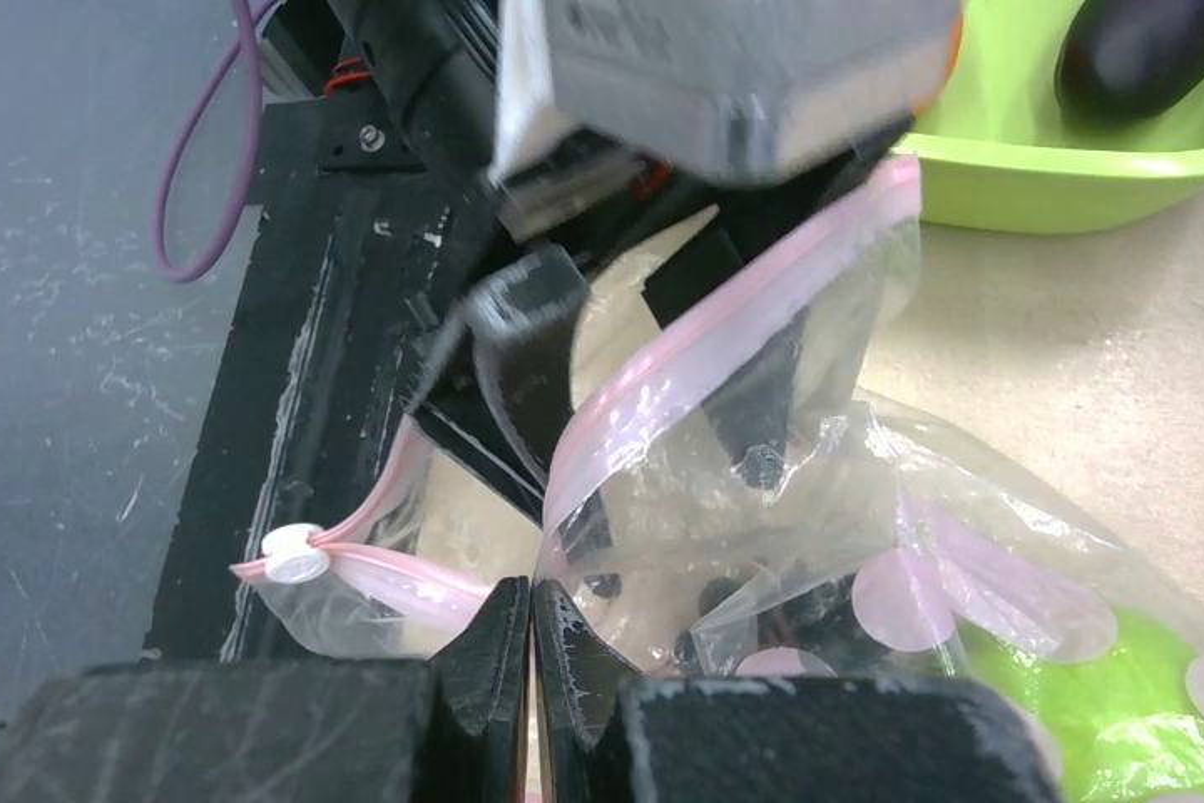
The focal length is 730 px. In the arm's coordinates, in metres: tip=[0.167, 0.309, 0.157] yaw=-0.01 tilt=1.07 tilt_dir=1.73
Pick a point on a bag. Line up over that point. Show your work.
Bag: at (828, 542)
Going straight down, the gripper lands at: (638, 615)
Offset right in the image ≈ 0.065 m
Offset up in the image ≈ 0.016 m
Image right, in the arm's axes = (cos(yaw), sin(yaw)) = (cos(-0.01), sin(-0.01)) = (1.000, -0.010)
Image up, in the arm's axes = (-sin(yaw), cos(yaw)) = (0.010, 1.000)
Move = offset right × image right + offset up × image up = 0.065 × (1.000, -0.010) + 0.016 × (0.010, 1.000) = (0.065, 0.015) m
New position = tip + move = (0.167, 0.309) + (0.065, 0.015) = (0.232, 0.324) m
Distance to move = √(0.065² + 0.015²) = 0.067 m
Lined up to begin with (within 0.02 m)? 0.067 ≥ 0.02, so no
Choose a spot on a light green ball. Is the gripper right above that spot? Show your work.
Light green ball: at (1142, 748)
Going straight down, the gripper lands at: (638, 615)
Offset right in the image ≈ 0.132 m
Offset up in the image ≈ -0.036 m
Image right, in the arm's axes = (cos(yaw), sin(yaw)) = (cos(-0.01), sin(-0.01)) = (1.000, -0.010)
Image up, in the arm's axes = (-sin(yaw), cos(yaw)) = (0.010, 1.000)
Move = offset right × image right + offset up × image up = 0.132 × (1.000, -0.010) + (-0.036) × (0.010, 1.000) = (0.132, -0.037) m
New position = tip + move = (0.167, 0.309) + (0.132, -0.037) = (0.299, 0.272) m
Distance to move = √(0.132² + (-0.037)²) = 0.137 m
Lined up (within 0.02 m)? 0.137 ≥ 0.02, so no
